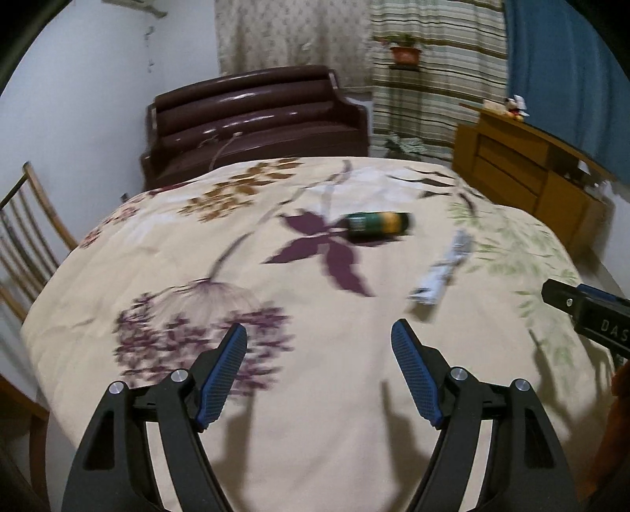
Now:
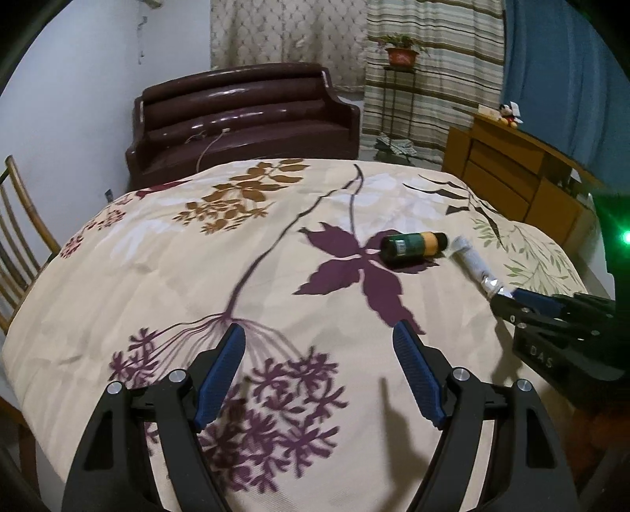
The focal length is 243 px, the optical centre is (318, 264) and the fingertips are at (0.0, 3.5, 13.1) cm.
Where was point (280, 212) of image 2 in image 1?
[265, 202]
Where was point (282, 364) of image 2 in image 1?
[246, 313]
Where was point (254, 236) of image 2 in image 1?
[240, 221]
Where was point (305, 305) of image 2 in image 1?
[271, 271]
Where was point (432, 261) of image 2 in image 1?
[394, 238]
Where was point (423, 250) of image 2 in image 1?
[380, 227]
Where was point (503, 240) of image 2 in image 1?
[478, 220]
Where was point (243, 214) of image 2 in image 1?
[236, 206]
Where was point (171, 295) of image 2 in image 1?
[169, 268]
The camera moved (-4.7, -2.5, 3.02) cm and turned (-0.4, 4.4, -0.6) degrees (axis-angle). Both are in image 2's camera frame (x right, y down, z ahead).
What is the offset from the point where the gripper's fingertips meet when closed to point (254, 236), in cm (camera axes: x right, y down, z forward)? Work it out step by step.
Match in image 1: (240, 221)
Lens distortion: small
Without the rotation = (240, 221) rotated by (0.4, -4.4, 0.6) degrees = (219, 217)
Shift in x = 219 - 254 = -35 px
Pixels from centre = 219 - 318 = -99 px
Depth = (focal length * move right - pixels from centre * move ahead) / shift = (243 * (-4.7) - (-99) * 3.02) / (-35) = (-1142.1 - (-298.98)) / (-35) = -843.12 / (-35) = 24.1 cm
Right of the camera ~ -6.6 cm
Down from the camera ~ -2.9 cm
Offset = (right, down, depth) - fingertips = (-6.6, -2.9, 24.1) - (0.0, 3.5, 13.1) = (-6.6, -6.4, 11.0) cm
Would the fingertips close on that exact spot? no
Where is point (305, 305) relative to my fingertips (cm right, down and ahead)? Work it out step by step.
Match in image 1: (271, 271)
Lens distortion: small
Without the rotation = (271, 271) rotated by (0.4, -4.4, 0.6) degrees = (251, 269)
Shift in x = 251 - 305 = -54 px
Pixels from centre = 251 - 318 = -67 px
Depth = (focal length * move right - pixels from centre * move ahead) / shift = (243 * (-4.7) - (-67) * 3.02) / (-54) = (-1142.1 - (-202.34)) / (-54) = -939.76 / (-54) = 17.4 cm
Right of the camera = (x - centre x) * depth / focal length = (305 - 318) * 17.4 / 243 = -0.9 cm
Down from the camera = (y - centre y) * depth / focal length = (305 - 264) * 17.4 / 243 = 2.9 cm
Offset = (right, down, depth) - fingertips = (-0.9, 2.9, 17.4) - (0.0, 3.5, 13.1) = (-0.9, -0.6, 4.3) cm
Would the fingertips close on that exact spot? no
